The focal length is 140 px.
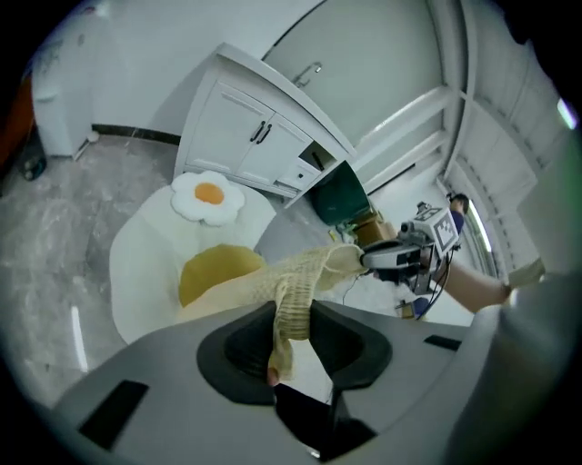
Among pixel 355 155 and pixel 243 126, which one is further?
pixel 355 155

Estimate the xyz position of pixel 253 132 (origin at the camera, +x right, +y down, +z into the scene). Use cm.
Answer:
(-17.8, -50.4, 56.7)

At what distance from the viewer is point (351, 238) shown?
6.749ft

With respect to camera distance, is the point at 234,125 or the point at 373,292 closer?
the point at 234,125

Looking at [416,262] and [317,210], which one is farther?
[317,210]

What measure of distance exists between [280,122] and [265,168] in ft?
1.020

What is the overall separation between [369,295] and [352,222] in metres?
1.195

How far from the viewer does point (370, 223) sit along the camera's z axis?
2.070m

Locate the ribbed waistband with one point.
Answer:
[293, 304]

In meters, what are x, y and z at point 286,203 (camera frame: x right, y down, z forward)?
(-0.028, -0.300, 1.297)

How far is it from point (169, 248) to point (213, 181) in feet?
1.192

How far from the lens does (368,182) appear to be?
2.440 meters

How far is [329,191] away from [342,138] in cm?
75.4

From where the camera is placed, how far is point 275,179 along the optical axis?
94.0 centimetres

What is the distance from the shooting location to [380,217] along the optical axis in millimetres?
2196

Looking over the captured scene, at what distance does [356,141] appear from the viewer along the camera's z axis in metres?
1.476

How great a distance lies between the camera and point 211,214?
534 mm

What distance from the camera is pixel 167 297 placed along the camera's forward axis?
12.62 inches
